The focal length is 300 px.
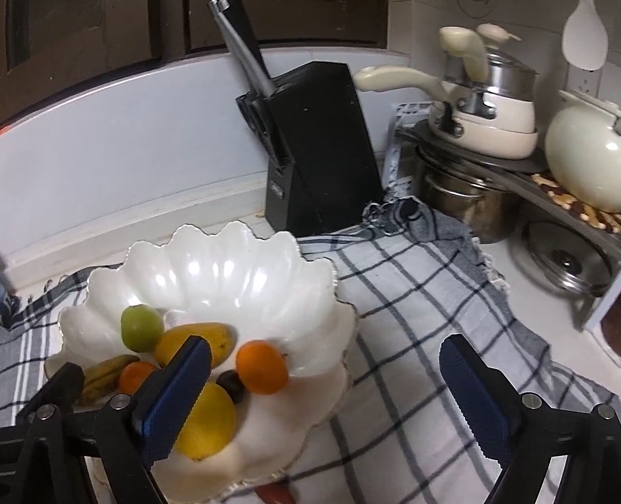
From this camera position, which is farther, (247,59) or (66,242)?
(66,242)

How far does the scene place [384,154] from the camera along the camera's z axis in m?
0.476

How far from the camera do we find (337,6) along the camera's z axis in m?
0.395

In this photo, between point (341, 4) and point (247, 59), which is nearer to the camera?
point (247, 59)

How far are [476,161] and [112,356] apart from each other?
48.0 centimetres

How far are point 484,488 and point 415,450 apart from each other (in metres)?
0.074

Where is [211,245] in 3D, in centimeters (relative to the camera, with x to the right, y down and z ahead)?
(-11.2, -0.7, 32.9)

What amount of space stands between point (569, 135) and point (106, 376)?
544 millimetres

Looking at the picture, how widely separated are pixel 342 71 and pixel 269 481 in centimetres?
37.8

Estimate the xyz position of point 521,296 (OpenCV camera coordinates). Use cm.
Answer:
(27.4, 5.9, 32.1)

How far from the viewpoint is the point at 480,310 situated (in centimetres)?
29.2

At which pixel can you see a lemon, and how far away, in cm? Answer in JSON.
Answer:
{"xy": [206, 420], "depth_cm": 17.4}

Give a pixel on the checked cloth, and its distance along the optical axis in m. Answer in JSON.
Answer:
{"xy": [419, 307], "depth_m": 0.320}

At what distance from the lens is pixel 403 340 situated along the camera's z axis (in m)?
0.286

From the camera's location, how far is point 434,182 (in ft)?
1.302

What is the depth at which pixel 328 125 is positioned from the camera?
33.1 centimetres

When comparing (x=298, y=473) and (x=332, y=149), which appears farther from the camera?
(x=332, y=149)

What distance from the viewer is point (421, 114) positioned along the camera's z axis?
0.438m

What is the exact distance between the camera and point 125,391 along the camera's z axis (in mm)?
200
